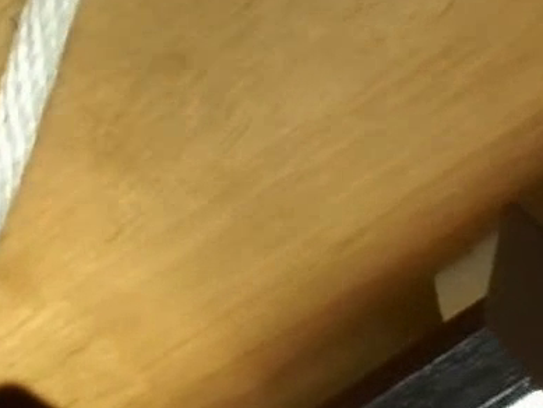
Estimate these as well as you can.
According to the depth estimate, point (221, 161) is 34.4 cm from the camera.
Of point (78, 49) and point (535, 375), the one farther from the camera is point (78, 49).
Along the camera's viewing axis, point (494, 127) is 35.1 cm out.
